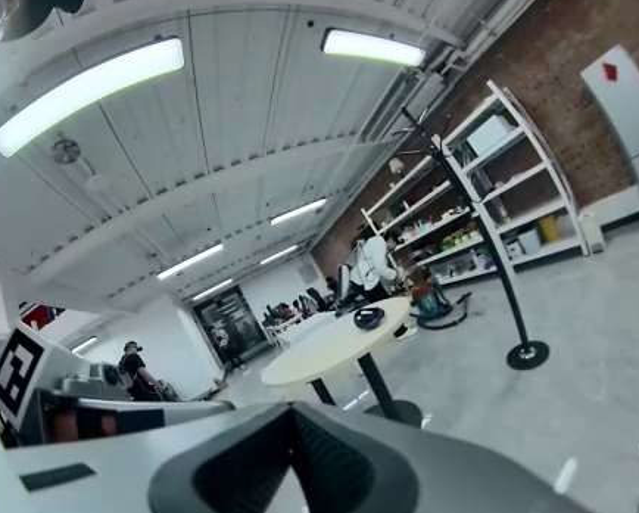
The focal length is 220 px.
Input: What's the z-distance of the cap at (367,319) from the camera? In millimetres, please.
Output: Somewhere near 1138 millimetres.
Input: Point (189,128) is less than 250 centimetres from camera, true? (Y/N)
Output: Y
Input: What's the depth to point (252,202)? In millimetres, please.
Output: Depth: 3705 millimetres.
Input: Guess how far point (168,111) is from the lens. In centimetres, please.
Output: I'd say 145.6 centimetres.
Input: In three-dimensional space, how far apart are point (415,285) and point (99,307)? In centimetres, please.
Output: Looks like 567.7 centimetres.
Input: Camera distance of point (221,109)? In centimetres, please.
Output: It's about 179.0 centimetres away.
